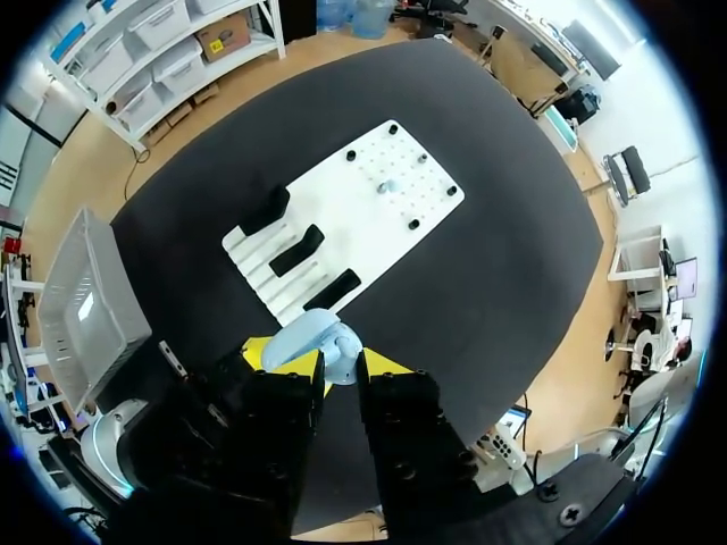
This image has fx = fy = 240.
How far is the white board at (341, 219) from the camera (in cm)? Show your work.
True size ≈ 15.8 cm
Endpoints: (305, 173), (383, 272)
Size in the image = √((383 − 305)² + (272 − 173)²) = 126 px
Distance = focal length × true size / size in the image = 240 × 15.8 / 126 = 30.1 cm
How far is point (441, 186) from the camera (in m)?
0.302
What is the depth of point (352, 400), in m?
0.270
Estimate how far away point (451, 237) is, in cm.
30.1
